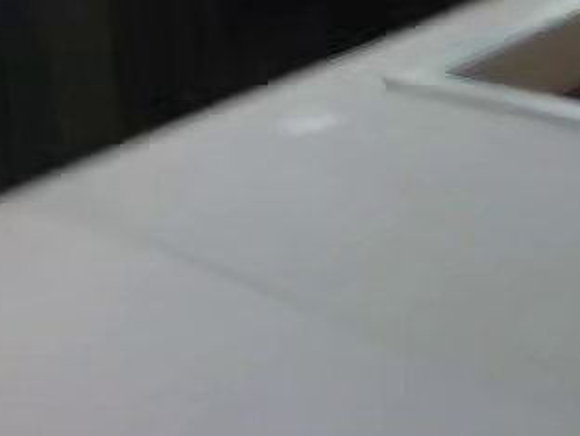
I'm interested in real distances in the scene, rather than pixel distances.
**Judging from the image, how far is the spot at (536, 194) from the spot at (512, 4)?**
Approx. 0.89 meters

**Judging from the image, how far is the spot at (479, 218) from the spot at (468, 174)?**
Approx. 0.13 meters

**Judging from the image, how far is the spot at (250, 207) from the spot at (553, 414)?**
Approx. 0.50 meters

**Looking at this photo, what's the depth of the spot at (183, 187)?**
Approx. 1.32 meters

**In terms of distance to the camera, which is greater: the spot at (553, 414) or the spot at (479, 218)?**
The spot at (479, 218)

**camera to the spot at (468, 174) distance pls**
Approx. 1.30 meters

